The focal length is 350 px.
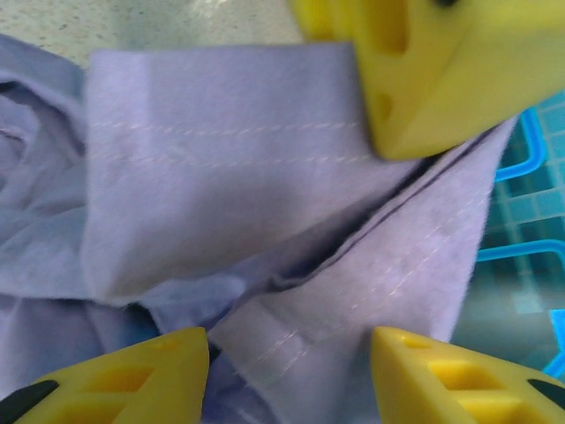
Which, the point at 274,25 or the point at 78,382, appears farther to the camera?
the point at 274,25

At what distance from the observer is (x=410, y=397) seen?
6.6cm

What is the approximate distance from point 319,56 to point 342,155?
0.062ft

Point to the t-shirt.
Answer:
(221,159)

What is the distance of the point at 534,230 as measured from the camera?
0.501m

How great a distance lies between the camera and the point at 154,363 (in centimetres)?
7.1

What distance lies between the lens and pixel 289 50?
0.212ft

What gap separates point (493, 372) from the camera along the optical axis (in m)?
0.066

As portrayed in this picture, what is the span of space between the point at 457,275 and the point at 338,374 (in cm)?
4.1

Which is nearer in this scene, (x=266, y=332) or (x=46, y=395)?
(x=46, y=395)

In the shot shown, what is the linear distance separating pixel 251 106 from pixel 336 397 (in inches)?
3.19

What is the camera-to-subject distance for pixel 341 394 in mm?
97

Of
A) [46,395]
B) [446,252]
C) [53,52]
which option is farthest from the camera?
[53,52]

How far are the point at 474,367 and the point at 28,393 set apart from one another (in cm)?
8.4

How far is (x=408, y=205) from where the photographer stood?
0.078 m

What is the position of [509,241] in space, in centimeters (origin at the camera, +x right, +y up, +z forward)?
(34.2, -3.9, 51.9)

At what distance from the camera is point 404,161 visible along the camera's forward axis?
6.9 cm

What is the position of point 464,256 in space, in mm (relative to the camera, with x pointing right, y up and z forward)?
(44, -10, 84)
